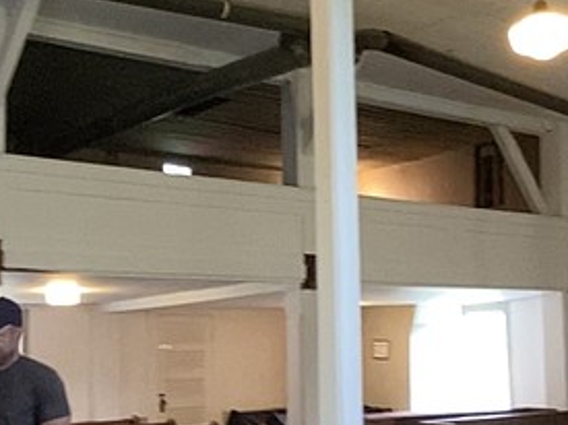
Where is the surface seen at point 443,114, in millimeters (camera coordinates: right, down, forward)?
(1595, -978, 10885)

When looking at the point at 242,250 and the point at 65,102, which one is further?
the point at 65,102

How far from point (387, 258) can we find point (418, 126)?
2.65m

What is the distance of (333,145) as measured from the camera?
15.5ft

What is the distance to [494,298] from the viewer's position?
11866mm

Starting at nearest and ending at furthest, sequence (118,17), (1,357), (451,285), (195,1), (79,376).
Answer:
(1,357) < (195,1) < (118,17) < (451,285) < (79,376)

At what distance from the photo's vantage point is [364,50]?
25.5 ft

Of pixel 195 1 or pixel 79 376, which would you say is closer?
pixel 195 1

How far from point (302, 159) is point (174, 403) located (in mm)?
5369

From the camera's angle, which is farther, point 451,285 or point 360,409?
point 451,285

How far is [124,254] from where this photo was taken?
25.9 ft

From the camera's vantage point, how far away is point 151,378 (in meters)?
13.4

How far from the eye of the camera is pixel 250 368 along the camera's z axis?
14.5m

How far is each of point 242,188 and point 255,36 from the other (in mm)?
1211

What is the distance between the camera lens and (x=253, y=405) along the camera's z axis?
14.5m

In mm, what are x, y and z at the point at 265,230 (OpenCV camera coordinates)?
(-150, 146, 8807)

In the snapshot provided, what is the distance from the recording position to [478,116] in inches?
437

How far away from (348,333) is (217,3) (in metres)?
2.98

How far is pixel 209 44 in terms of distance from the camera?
885cm

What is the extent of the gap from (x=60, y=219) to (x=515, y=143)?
567 centimetres

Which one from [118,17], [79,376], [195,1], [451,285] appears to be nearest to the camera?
[195,1]

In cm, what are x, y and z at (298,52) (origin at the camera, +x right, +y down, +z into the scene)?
(10, -109, 749)

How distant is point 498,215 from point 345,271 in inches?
261
